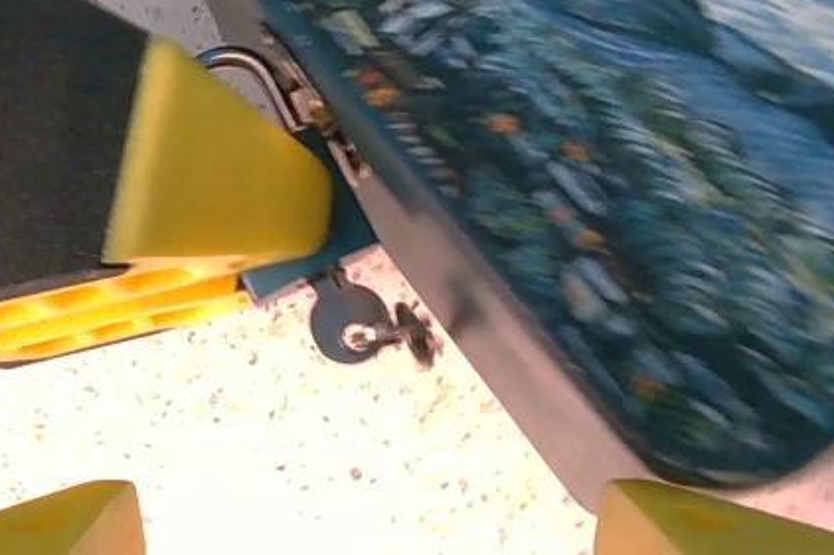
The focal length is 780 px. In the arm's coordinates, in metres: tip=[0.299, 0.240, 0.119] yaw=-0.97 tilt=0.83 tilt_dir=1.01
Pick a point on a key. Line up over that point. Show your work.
Key: at (358, 324)
Going straight down, the gripper lands at: (546, 484)
Offset right in the image ≈ -0.014 m
Offset up in the image ≈ 0.029 m
Image right, in the arm's axes = (cos(yaw), sin(yaw)) = (cos(-0.97), sin(-0.97)) = (0.565, -0.825)
Image up, in the arm's axes = (-sin(yaw), cos(yaw)) = (0.825, 0.565)
Move = offset right · image right + offset up · image up = -0.014 · (0.565, -0.825) + 0.029 · (0.825, 0.565) = (0.016, 0.028) m
Goal = tip + move = (0.299, 0.240) + (0.016, 0.028) = (0.315, 0.268) m
Distance to move = √(0.016² + 0.028²) = 0.032 m
Lined up already (within 0.02 m)? 0.032 ≥ 0.02, so no
